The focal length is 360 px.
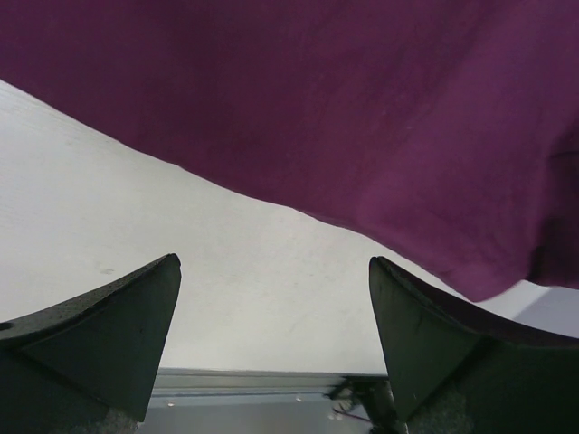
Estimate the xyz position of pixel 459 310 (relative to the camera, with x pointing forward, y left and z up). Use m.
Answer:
(0.088, -0.043, -0.022)

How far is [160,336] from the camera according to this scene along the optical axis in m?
0.127

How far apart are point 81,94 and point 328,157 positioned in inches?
6.29

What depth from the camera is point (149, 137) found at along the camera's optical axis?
0.749ft

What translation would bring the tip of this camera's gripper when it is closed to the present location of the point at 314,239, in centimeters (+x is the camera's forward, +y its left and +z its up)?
(21.6, -3.2, -0.1)

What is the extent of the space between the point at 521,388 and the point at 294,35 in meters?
0.216

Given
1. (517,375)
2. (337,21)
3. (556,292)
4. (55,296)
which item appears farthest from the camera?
(556,292)

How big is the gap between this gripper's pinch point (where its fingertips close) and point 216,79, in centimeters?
13.2

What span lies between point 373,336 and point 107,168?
1.550 feet

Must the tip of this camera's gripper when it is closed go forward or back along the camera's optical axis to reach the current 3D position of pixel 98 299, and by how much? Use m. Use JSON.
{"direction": "back", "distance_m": 0.056}

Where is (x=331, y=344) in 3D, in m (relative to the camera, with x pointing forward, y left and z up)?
(0.534, -0.066, -0.185)

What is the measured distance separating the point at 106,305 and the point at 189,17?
0.171 meters

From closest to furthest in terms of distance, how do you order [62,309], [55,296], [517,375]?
[517,375] → [62,309] → [55,296]

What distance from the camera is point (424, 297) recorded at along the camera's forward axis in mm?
96

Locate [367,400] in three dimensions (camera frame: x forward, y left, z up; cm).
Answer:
(69.5, -15.8, -35.4)

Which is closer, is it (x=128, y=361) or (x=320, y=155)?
(x=128, y=361)

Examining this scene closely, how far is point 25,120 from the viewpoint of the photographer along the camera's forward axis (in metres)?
0.207

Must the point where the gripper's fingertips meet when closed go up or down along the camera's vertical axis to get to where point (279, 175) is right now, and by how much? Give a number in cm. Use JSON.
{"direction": "up", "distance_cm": 4.9}

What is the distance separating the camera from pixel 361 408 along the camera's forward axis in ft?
2.436

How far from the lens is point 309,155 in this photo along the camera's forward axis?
25.3cm

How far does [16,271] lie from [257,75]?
234 millimetres

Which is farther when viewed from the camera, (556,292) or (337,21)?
(556,292)

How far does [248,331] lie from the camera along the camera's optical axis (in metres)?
0.432

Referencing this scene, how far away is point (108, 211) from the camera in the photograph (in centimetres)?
26.4

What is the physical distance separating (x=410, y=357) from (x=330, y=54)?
19.2 cm

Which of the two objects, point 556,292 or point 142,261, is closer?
point 142,261

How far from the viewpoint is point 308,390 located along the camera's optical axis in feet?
2.027
